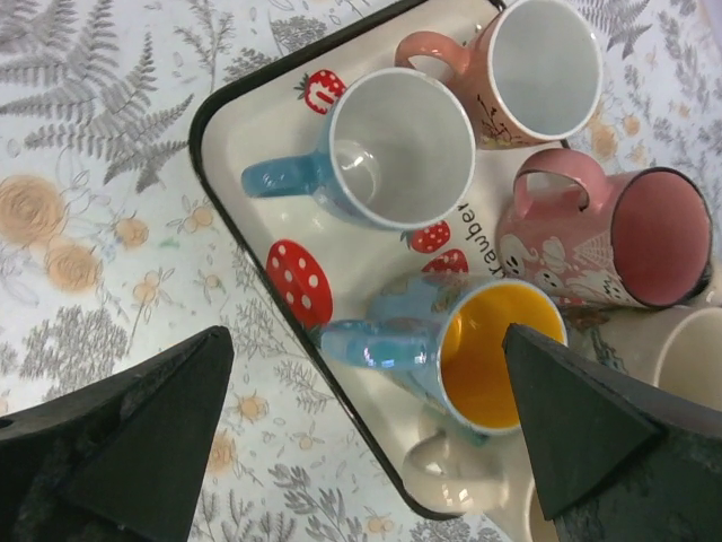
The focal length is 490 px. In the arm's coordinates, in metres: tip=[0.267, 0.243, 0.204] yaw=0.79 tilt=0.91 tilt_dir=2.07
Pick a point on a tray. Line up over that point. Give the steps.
Tray: at (257, 123)
Going straight down, the gripper lands at: (274, 301)
Error right in the image ≈ -0.009 m
Error up in the image ≈ 0.117 m
Image right, in the arm's axes = (cos(yaw), sin(yaw)) = (cos(0.79), sin(0.79)) = (0.704, 0.710)
Image up, in the arm's axes = (-sin(yaw), cos(yaw)) = (-0.710, 0.704)
Move = error right × image right + error up × image up = -0.009 × (0.704, 0.710) + 0.117 × (-0.710, 0.704) = (-0.089, 0.076) m
New position = tip + move = (0.267, 0.243) + (-0.089, 0.076) = (0.178, 0.319) m
Length of the move = √((-0.089)² + 0.076²) = 0.117 m
Lined up before the move (within 0.02 m)? 0.117 ≥ 0.02, so no
